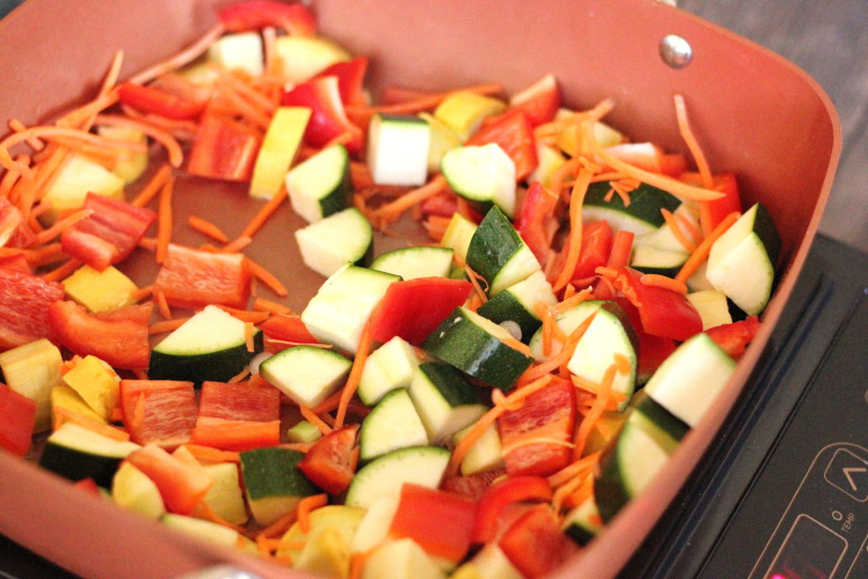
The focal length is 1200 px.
Question: Along whichever side is longest, how long is the shredded carrot at pixel 648,175? Report lengths in cm. Digits only.
Answer: 4.7

Question: Can I get the width of the zucchini chunk at pixel 746,260? Report lengths in cm. Digits only.
Answer: 2.0

Question: I'm about to grab the shredded carrot at pixel 648,175. How wide is it? Report lengths in cm. Digits only.
Answer: 0.4

Question: Estimate the yellow squash piece at pixel 279,150's real width, not how big it looks in the image. Report lengths in cm. Digits only.
Answer: 1.3

Question: Which sits in front relative to the camera, the zucchini chunk at pixel 746,260 or the yellow squash piece at pixel 279,150?
Answer: zucchini chunk

Question: Depth reading at the shredded carrot at pixel 648,175? Report lengths in cm. Digits only.
Answer: 38.9

